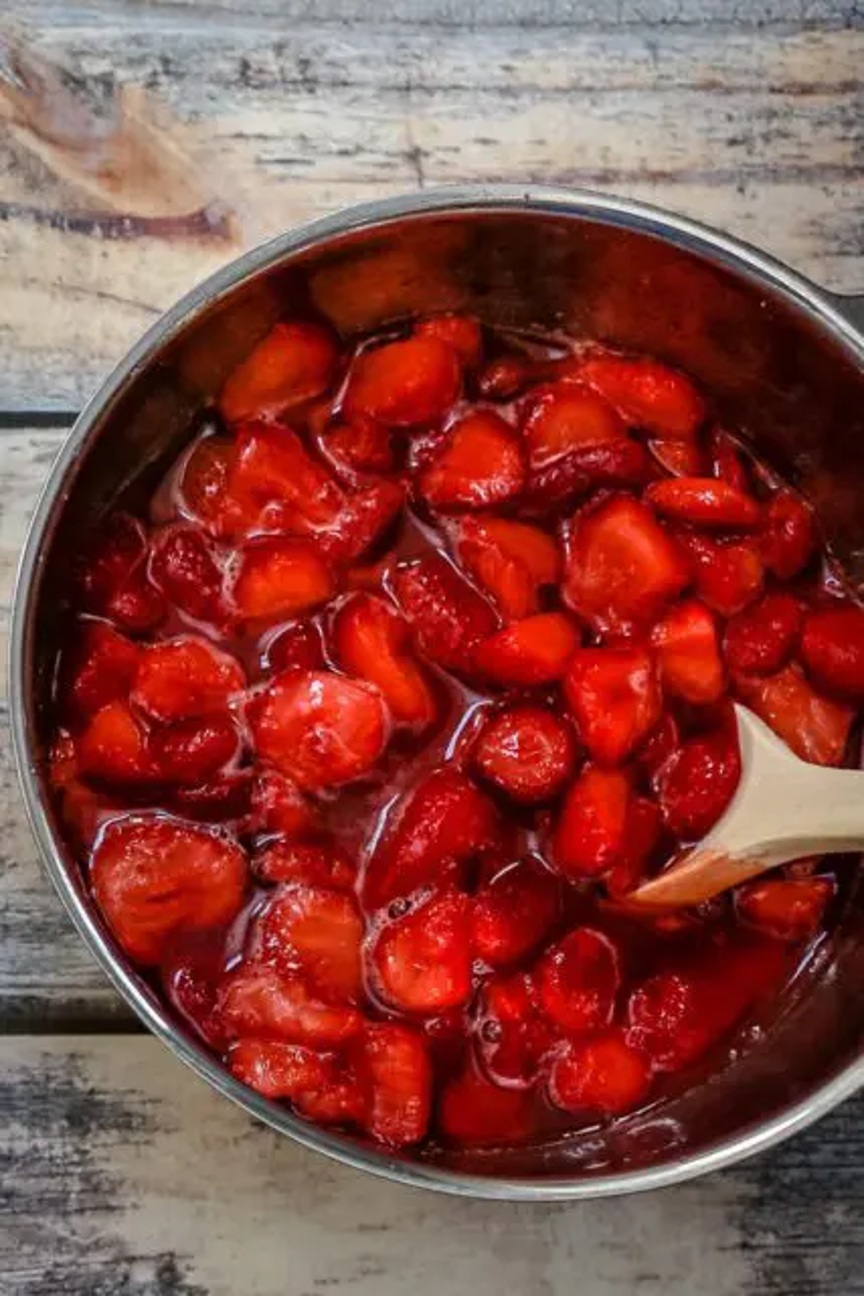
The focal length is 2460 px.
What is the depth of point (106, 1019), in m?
0.536
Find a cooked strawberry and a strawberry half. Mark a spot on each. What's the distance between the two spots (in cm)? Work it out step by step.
Cooked strawberry: at (701, 1001), depth ≈ 51.9 cm
Strawberry half: at (164, 881), depth ≈ 50.3 cm
Difference in the image plane ≈ 11.4 cm
Depth difference = 51.9 - 50.3 = 1.6 cm
Distance = √(difference in the image plane² + depth difference²) = √(11.4² + 1.6²) = 11.5 cm
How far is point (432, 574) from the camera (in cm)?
52.0
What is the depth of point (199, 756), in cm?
50.9
